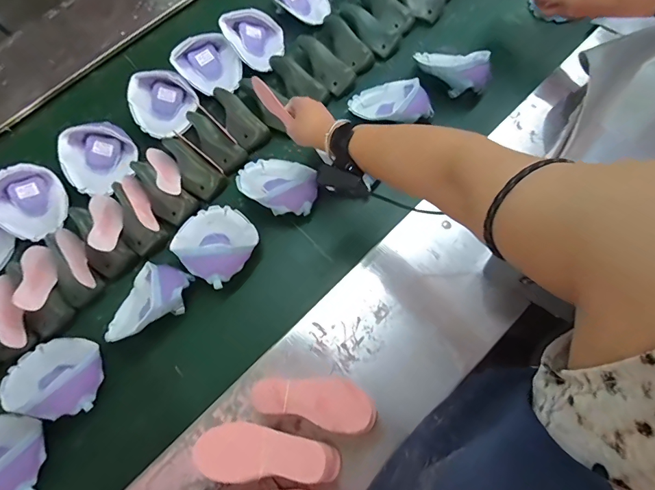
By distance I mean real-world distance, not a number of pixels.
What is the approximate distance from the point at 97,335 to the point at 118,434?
0.546ft

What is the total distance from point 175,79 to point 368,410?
74.5 cm

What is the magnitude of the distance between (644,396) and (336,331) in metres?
0.464

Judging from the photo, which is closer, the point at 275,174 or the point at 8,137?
the point at 275,174

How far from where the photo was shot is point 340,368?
0.609 metres

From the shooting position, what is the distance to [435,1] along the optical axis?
89.8cm

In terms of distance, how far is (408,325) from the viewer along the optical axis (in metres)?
0.618

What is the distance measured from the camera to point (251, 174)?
29.62 inches

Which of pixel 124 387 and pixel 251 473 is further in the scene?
pixel 124 387

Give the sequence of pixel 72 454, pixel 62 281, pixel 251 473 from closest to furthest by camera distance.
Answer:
pixel 251 473 → pixel 72 454 → pixel 62 281

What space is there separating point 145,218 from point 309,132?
338 millimetres

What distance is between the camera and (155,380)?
641 millimetres

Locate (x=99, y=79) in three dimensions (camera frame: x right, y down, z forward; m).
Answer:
(-0.527, -0.381, 0.899)

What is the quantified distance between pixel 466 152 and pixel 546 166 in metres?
0.104

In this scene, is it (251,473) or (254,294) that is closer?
(251,473)

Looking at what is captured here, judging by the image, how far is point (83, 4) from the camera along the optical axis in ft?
3.307

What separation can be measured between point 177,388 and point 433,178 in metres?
0.521

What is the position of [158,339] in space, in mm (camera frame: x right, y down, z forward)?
(-289, 161, 667)

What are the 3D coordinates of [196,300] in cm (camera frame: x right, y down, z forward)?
(-23.2, 9.9, 68.8)

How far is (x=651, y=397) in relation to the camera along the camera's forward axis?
0.614ft

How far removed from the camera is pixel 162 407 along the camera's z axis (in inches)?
24.55

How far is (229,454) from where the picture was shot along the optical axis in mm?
464

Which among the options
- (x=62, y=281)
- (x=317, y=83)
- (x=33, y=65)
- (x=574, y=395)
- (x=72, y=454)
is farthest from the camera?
(x=33, y=65)
